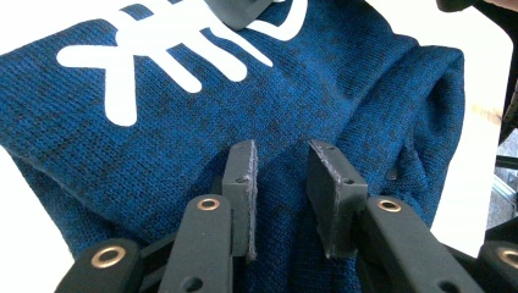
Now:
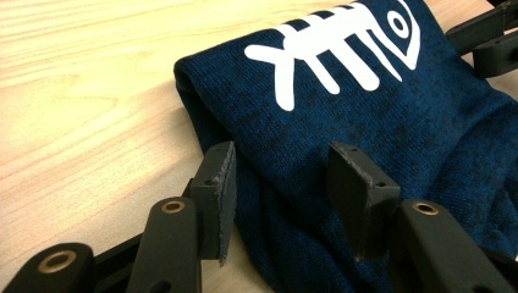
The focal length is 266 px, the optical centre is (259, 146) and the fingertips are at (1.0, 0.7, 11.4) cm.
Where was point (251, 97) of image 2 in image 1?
[60, 118]
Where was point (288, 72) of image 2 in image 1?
[127, 77]
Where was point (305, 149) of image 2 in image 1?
[157, 170]
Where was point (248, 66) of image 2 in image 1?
[63, 77]
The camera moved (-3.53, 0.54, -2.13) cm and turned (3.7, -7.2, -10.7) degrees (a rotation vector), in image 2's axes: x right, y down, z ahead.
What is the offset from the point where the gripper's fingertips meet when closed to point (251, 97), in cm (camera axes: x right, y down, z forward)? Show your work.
Same point in image 1: (60, 118)
Lens distortion: small
Corrected for the turn = (60, 118) rotated by (-3.7, 7.2, 10.7) degrees = (115, 106)
Disparity in x = 115 - 251 = -136 px
Pixels from centre = 115 - 259 = -144 px
Depth = (focal length × move right - pixels from centre × move ahead) / disparity = (266 × (-3.53) - (-144) × (-2.13)) / (-136) = (-938.98 - 306.72) / (-136) = -1245.7 / (-136) = 9.2 cm
Right of the camera = (x - centre x) × depth / focal length = (251 - 259) × 9.2 / 266 = -0.3 cm
Down from the camera = (y - centre y) × depth / focal length = (97 - 146) × 9.2 / 266 = -1.7 cm
From the fingertips = (right, down, depth) - fingertips = (-0.3, -1.7, 9.2) - (1.0, 0.7, 11.4) = (-1.3, -2.4, -2.2) cm
Between the fingers? no
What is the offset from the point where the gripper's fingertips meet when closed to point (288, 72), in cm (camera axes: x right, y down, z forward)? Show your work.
Same point in image 1: (127, 77)
Lens distortion: small
Corrected for the turn = (127, 77) rotated by (-3.7, 7.2, 10.7) degrees = (180, 79)
Disparity in x = 180 - 288 = -108 px
Pixels from centre = 180 - 259 = -79 px
Depth = (focal length × move right - pixels from centre × move ahead) / disparity = (266 × (-3.53) - (-79) × (-2.13)) / (-108) = (-938.98 - 168.27) / (-108) = -1107.25 / (-108) = 10.3 cm
Right of the camera = (x - centre x) × depth / focal length = (288 - 259) × 10.3 / 266 = 1.1 cm
Down from the camera = (y - centre y) × depth / focal length = (72 - 146) × 10.3 / 266 = -2.9 cm
From the fingertips = (right, down, depth) - fingertips = (1.1, -2.9, 10.3) - (1.0, 0.7, 11.4) = (0.1, -3.6, -1.1) cm
Between the fingers? no
